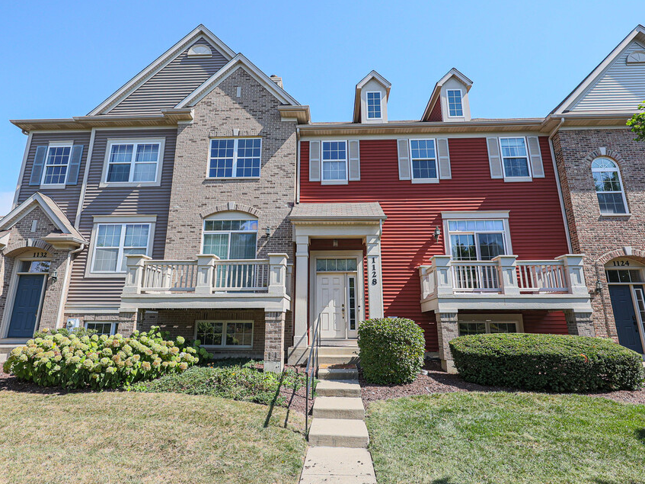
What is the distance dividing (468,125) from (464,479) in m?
12.0

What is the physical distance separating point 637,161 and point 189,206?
15.4 meters

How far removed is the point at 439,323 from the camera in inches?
406

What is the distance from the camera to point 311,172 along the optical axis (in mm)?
13542

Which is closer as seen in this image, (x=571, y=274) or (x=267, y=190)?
(x=571, y=274)

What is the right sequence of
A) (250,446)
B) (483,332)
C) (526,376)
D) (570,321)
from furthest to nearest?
(483,332), (570,321), (526,376), (250,446)

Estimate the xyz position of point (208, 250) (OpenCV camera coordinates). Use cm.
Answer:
(-382, 28, 1249)

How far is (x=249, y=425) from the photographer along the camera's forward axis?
241 inches

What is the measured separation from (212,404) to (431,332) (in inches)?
290

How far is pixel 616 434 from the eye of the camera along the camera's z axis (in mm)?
5764

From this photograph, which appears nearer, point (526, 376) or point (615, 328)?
point (526, 376)

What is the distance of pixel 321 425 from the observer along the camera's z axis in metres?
6.27

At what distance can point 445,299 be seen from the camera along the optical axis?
33.6 ft

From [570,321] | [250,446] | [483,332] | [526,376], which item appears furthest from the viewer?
[483,332]

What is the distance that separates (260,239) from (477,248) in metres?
7.39

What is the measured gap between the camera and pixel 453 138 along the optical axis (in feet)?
45.3

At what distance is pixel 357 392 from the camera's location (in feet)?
25.4

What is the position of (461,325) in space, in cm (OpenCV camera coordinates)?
(465, 280, 1256)

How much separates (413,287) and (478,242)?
2.81m

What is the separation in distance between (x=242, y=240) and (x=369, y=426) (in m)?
7.75

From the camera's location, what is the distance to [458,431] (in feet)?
19.6

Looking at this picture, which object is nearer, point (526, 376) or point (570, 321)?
point (526, 376)

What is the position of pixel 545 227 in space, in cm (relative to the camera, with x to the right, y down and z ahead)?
(766, -50, 1287)
